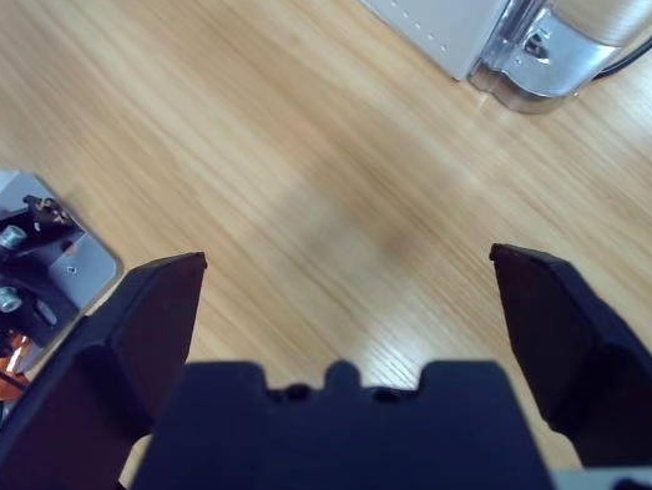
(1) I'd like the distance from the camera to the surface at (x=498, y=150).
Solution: 10.8 in.
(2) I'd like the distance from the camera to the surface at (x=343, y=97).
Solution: 11.3 in.
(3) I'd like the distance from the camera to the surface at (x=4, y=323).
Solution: 9.7 in.
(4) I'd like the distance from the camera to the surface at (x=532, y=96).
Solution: 10.1 in.
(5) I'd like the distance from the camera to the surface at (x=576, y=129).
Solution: 10.7 in.
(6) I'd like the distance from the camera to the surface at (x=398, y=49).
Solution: 11.5 in.
